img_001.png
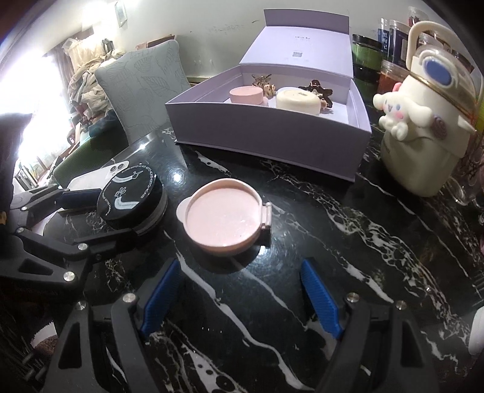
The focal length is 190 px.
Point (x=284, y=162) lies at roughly 18.6 centimeters from the camera.
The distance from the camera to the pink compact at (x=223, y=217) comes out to 12.9 centimeters.
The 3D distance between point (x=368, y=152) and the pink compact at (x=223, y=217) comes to 20.0 centimeters.
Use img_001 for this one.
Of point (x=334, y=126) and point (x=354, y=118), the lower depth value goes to point (x=334, y=126).
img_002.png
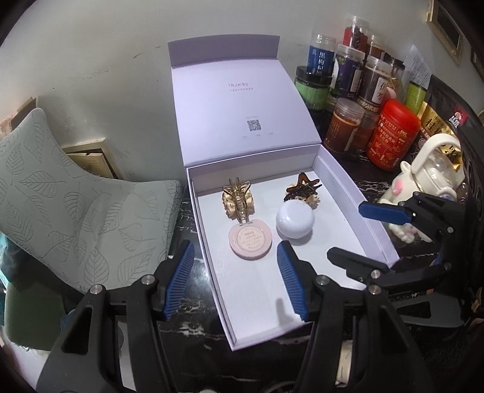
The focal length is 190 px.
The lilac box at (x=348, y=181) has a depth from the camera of 24.1 centimeters.
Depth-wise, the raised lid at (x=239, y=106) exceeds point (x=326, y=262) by 5.5 centimeters.
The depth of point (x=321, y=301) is 6.4 centimeters.
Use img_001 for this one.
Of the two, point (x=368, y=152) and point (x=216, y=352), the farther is point (x=368, y=152).
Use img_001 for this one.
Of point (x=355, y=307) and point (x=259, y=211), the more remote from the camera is point (x=259, y=211).
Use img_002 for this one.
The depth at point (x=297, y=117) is 28.4 centimeters.
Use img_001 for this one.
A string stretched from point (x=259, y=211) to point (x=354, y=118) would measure 18.7 centimeters.
